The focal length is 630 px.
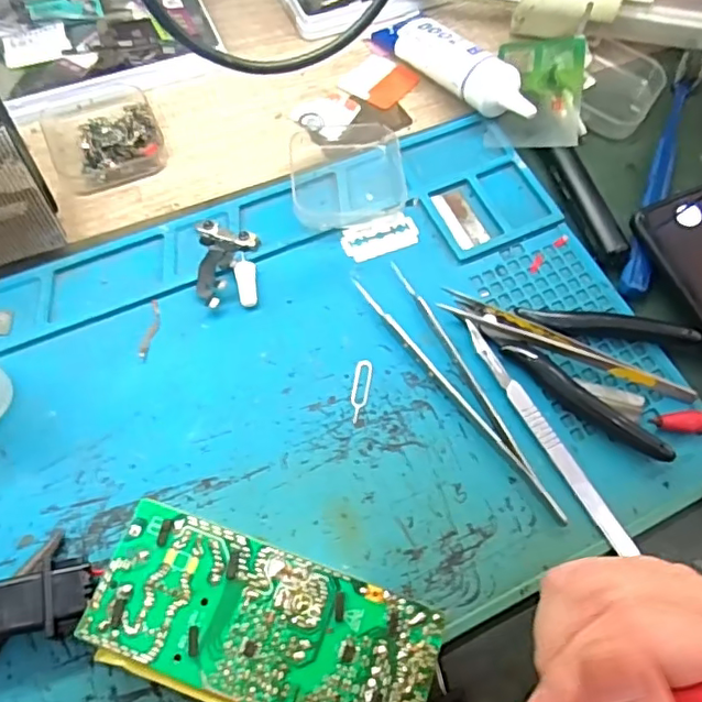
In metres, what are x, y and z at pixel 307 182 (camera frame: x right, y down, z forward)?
(-0.025, -0.096, 0.356)

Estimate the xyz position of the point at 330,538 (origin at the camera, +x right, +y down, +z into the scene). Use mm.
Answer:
(-9, 83, 280)

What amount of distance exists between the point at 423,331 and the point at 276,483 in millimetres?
106

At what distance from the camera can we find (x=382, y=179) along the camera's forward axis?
362mm

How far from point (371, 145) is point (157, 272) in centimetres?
14.7

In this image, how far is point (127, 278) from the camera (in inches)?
13.02

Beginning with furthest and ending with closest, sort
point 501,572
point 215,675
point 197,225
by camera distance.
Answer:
point 197,225 > point 501,572 > point 215,675

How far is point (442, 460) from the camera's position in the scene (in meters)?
0.299

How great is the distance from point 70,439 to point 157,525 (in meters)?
0.069

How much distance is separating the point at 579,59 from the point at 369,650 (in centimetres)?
35.1

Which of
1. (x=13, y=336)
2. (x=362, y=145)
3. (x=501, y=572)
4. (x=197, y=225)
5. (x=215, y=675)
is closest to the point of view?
(x=215, y=675)

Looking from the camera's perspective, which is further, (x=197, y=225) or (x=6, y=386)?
(x=197, y=225)

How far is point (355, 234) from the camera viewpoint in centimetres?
34.9

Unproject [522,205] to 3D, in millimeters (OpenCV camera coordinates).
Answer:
(98, -84, 360)

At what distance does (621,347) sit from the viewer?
327 millimetres

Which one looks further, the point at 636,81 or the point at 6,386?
the point at 636,81

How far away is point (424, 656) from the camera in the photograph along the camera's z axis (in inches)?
9.49

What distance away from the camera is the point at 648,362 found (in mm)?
324

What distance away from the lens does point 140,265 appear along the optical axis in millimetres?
334

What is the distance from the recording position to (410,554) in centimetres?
28.0

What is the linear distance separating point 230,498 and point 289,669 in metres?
0.078

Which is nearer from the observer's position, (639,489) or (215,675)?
(215,675)

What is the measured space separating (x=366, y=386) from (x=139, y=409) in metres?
0.110
